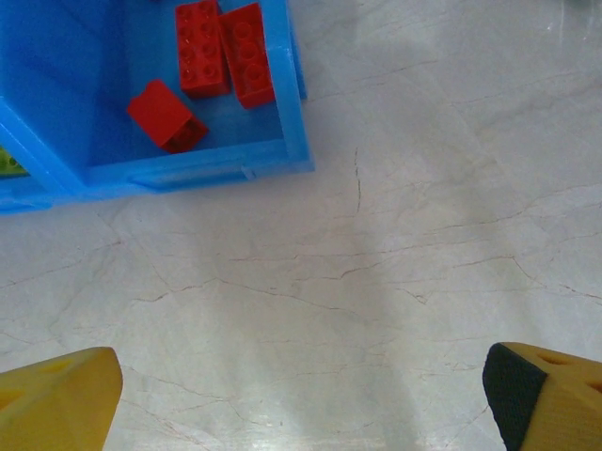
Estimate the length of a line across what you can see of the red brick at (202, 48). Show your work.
True size ≈ 3.3 cm
Opposite edges: (178, 52), (223, 46)
Apparent size = √((223 - 178)² + (52 - 46)²) = 45 px
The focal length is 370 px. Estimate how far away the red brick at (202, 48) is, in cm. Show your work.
Depth = focal length × true size / apparent size = 370 × 3.3 / 45 = 27.1 cm
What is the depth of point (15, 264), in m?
0.294
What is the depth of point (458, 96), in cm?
25.6
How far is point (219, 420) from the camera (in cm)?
26.0
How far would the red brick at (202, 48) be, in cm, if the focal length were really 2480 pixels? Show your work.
Depth = focal length × true size / apparent size = 2480 × 3.3 / 45 = 181.9 cm
